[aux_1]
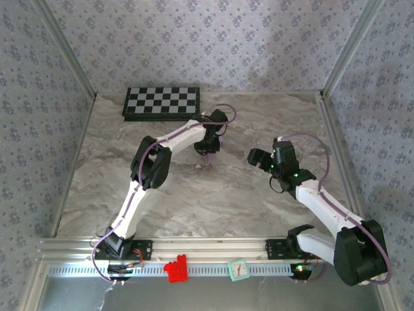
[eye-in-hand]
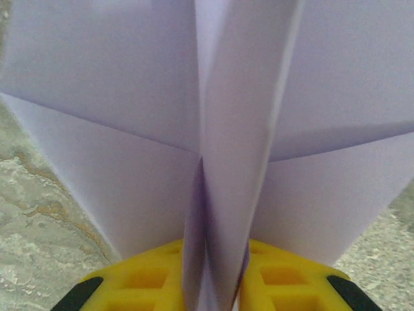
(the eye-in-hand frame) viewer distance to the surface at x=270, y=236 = 3.7 inches
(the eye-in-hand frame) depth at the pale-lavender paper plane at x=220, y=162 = 3.3 inches
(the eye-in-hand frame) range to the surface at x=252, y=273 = 2.5 inches
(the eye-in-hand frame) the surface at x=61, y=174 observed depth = 3.5 inches
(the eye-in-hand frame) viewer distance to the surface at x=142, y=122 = 3.3 inches
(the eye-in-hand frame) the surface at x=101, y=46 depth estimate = 3.0 inches
